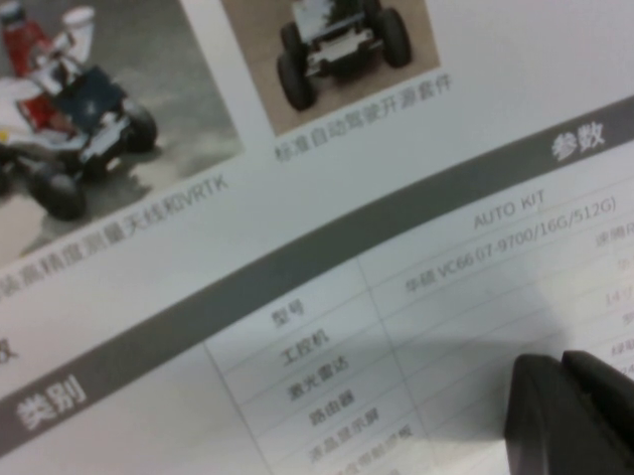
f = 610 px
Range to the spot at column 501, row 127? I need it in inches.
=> Maybe 4.0 in.
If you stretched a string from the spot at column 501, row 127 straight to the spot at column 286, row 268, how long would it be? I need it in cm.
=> I get 4.2 cm.
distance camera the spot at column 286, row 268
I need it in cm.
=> 9.7 cm.
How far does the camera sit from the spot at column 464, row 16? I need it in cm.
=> 9.4 cm from the camera.
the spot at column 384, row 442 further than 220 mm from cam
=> No.
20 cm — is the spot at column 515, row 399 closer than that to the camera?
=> Yes.
